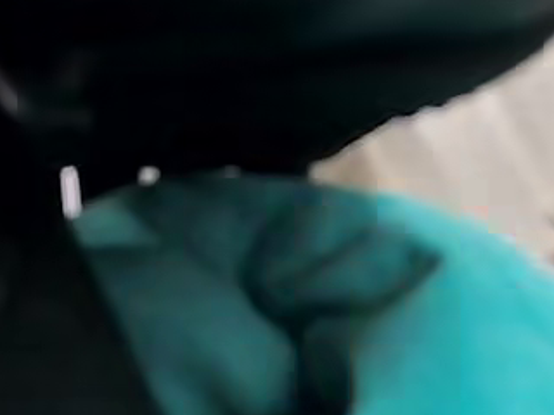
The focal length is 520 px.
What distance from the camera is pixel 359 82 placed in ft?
0.239

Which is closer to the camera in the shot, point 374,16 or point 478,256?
point 374,16

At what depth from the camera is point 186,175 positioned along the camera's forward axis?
0.081 m

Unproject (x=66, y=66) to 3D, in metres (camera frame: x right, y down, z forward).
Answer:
(-0.025, -0.017, 0.062)

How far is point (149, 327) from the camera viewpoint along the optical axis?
67mm

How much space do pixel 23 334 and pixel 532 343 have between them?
0.223 ft

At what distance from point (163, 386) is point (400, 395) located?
31 mm

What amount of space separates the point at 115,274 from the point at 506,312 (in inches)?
2.17

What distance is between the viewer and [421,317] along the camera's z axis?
0.075m

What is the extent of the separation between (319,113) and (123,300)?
3.8cm

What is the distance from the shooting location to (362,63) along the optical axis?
0.070 meters

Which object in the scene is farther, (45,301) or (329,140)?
(329,140)

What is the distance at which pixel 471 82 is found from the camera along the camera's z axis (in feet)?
0.255

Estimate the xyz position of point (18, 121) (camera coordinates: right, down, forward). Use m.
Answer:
(-0.034, -0.011, 0.065)

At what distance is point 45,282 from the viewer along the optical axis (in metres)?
0.060

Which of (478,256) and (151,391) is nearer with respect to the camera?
(151,391)

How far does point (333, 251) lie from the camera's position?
0.077 meters

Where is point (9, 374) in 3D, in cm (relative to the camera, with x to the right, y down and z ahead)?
(-3.1, 1.9, 5.5)

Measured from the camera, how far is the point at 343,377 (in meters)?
0.069
